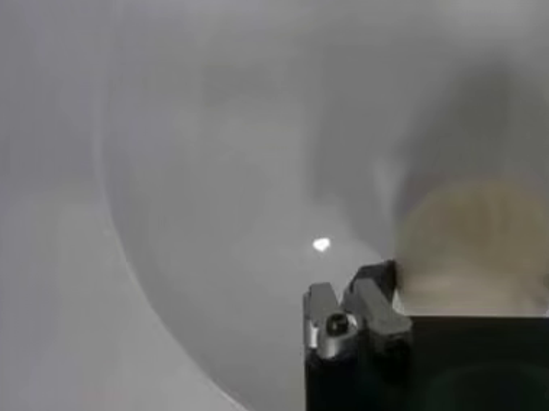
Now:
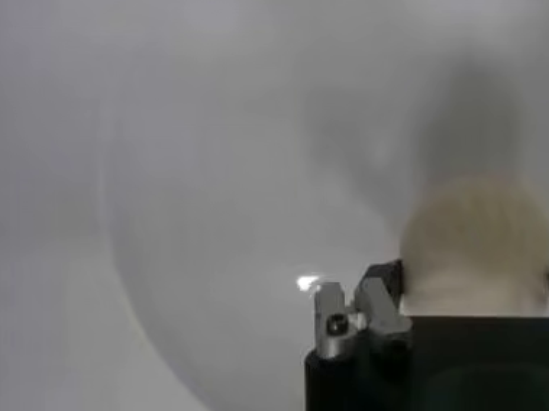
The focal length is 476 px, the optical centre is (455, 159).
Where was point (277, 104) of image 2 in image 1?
[300, 43]
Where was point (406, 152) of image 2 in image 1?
[443, 107]
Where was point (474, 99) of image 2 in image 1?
[523, 50]
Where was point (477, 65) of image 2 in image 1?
[529, 12]
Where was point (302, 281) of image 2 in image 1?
[320, 244]
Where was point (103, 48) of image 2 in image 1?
out of view
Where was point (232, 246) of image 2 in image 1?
[245, 201]
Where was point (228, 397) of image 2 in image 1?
[236, 366]
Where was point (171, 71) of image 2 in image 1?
out of view
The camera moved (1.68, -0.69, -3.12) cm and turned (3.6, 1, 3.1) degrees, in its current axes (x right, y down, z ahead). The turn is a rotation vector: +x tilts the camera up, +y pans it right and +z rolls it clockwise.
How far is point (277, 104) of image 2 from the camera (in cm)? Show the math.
Match in image 1: (300, 43)
Lens distortion: small
Without the rotation = (300, 43) rotated by (-3.6, -1, -3.1) degrees = (288, 82)
Shift in y = 82 − 104 = -22 px
Pixels from centre = 82 − 159 = -77 px
Depth = (focal length × move down − pixels from centre × move ahead) / shift = (476 × (-0.69) − (-77) × (-3.12)) / (-22) = (-328.44 − 240.24) / (-22) = -568.68 / (-22) = 25.8 cm
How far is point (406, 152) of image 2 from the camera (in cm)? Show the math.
Match in image 1: (443, 107)
Lens distortion: small
Without the rotation = (443, 107) rotated by (-3.6, -1, -3.1) degrees = (433, 138)
Shift in x = 433 − 406 = 27 px
Pixels from centre = 433 − 455 = -22 px
Depth = (focal length × move right − pixels from centre × move ahead) / shift = (476 × 1.68 − (-22) × (-3.12)) / 27 = (799.68 − 68.64) / 27 = 731.04 / 27 = 27.1 cm
